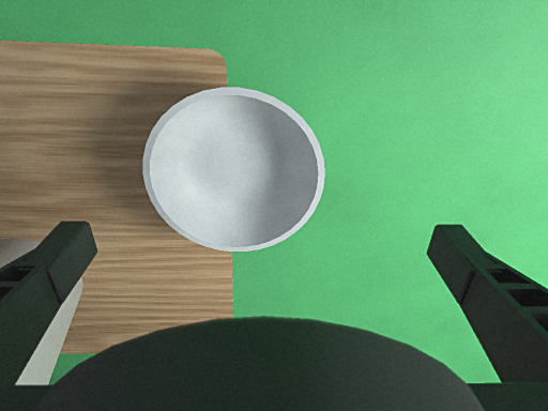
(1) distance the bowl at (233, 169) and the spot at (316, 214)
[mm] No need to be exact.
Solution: 54 millimeters
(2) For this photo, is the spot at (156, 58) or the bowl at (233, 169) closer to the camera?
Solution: the spot at (156, 58)
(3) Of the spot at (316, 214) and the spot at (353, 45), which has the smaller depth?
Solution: the spot at (353, 45)
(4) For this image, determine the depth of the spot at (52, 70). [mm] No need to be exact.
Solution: 152 millimeters
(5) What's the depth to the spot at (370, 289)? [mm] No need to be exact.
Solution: 226 millimeters
